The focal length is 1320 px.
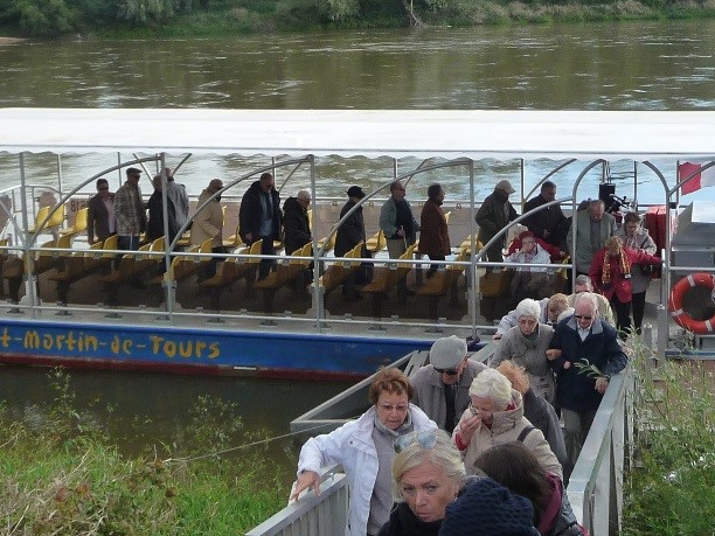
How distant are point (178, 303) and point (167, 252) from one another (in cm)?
79

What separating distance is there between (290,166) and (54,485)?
25.8ft

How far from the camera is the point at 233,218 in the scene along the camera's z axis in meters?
15.8

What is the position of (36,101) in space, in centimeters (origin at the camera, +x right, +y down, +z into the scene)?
(-993, -520, 4136)

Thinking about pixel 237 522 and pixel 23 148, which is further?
pixel 23 148

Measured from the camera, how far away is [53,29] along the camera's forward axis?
252 feet

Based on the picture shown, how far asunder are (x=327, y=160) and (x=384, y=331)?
1546 cm

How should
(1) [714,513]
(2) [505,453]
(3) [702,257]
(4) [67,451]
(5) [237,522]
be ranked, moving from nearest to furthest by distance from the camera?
(2) [505,453], (1) [714,513], (5) [237,522], (4) [67,451], (3) [702,257]

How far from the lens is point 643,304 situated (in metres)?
11.8

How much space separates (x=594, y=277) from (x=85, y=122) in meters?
6.39

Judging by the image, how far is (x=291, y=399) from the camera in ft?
42.6

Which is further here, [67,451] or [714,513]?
[67,451]

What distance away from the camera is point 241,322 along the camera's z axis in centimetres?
1322

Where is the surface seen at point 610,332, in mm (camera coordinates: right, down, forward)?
(1473, 374, 7671)

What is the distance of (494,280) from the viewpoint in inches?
484

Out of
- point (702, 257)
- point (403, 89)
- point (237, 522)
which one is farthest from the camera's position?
point (403, 89)

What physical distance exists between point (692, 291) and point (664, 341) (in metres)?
0.62

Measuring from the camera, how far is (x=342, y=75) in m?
47.0

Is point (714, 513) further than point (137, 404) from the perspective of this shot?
No

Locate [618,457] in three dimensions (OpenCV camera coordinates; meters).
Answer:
(1.38, 1.00, 7.02)

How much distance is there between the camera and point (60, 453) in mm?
10767

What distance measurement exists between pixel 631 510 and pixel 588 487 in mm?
1856

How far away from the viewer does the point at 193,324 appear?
13319 mm
